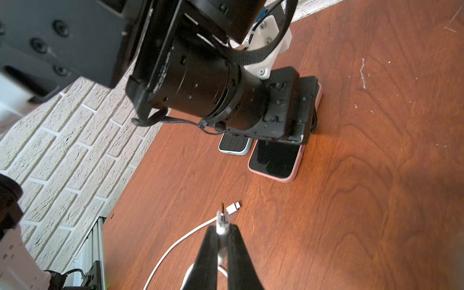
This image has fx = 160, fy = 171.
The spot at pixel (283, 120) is 8.9 cm above the table.
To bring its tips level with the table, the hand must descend 12.3 cm.
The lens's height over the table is 20.5 cm.
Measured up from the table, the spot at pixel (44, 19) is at 23.6 cm.
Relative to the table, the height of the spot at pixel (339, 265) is 0.0 cm.
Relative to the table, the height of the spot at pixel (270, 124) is 8.9 cm.
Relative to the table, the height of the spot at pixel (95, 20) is 22.3 cm.
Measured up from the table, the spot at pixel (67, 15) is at 23.1 cm.
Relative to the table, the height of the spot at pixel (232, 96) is 13.8 cm.
